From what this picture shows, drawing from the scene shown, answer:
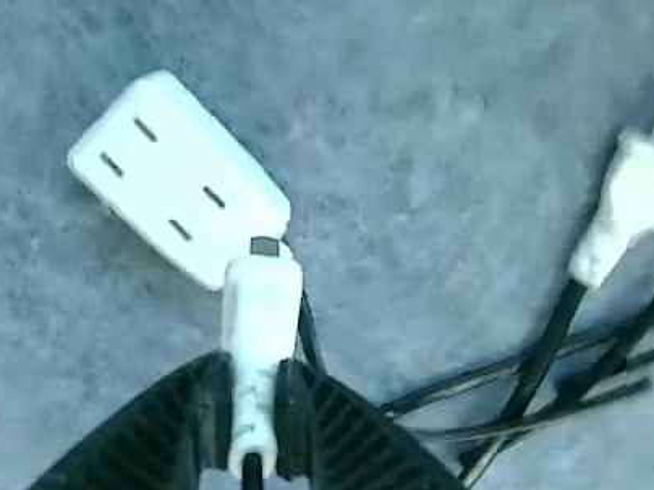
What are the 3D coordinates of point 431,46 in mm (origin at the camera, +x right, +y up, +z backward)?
(25, 48, -177)

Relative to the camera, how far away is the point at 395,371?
20.5 centimetres

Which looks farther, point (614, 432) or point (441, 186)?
point (614, 432)

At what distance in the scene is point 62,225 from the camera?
7.53 inches

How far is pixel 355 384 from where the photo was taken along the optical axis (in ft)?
0.678

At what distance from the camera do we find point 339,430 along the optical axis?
0.110 m

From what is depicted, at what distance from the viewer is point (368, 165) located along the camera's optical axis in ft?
0.610

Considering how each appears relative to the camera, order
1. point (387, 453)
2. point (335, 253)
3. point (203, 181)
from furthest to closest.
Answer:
1. point (335, 253)
2. point (203, 181)
3. point (387, 453)

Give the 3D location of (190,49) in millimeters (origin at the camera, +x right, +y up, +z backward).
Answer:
(-33, 48, -177)

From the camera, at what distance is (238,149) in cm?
17.7

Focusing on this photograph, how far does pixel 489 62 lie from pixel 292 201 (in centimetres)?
5.9

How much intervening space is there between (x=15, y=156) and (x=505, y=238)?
0.129 metres

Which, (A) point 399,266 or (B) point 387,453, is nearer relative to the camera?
(B) point 387,453

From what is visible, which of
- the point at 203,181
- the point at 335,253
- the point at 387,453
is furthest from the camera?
the point at 335,253

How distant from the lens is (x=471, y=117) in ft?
0.599

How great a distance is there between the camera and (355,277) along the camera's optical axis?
196 mm

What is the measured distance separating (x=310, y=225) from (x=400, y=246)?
2.5cm

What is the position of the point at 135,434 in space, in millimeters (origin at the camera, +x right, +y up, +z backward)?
(-27, -27, -104)

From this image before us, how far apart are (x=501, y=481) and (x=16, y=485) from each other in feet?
0.475

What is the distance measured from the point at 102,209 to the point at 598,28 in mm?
131

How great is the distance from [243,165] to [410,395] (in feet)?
0.269

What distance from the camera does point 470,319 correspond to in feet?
0.656

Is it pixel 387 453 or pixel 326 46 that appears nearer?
pixel 387 453
